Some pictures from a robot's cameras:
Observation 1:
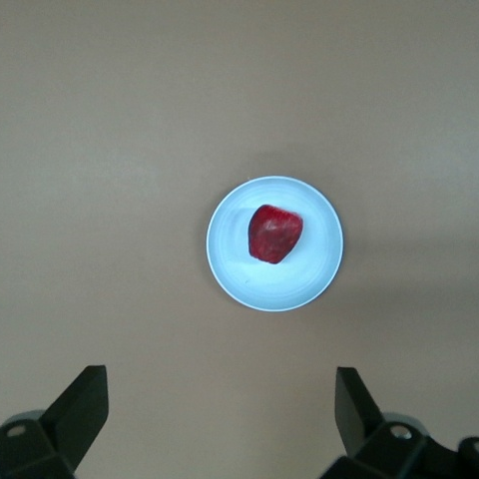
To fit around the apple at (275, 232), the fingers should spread 6.9 cm.
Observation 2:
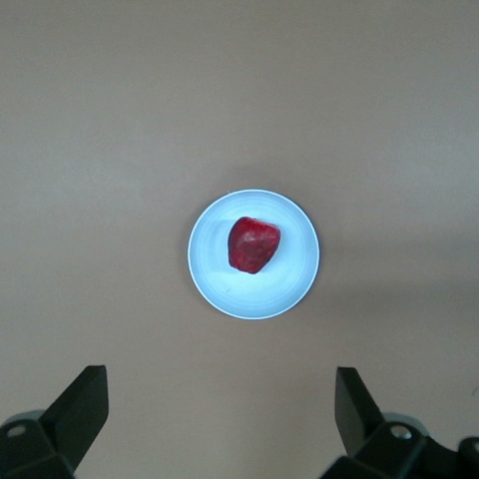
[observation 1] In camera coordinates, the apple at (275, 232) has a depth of 51.7 cm.
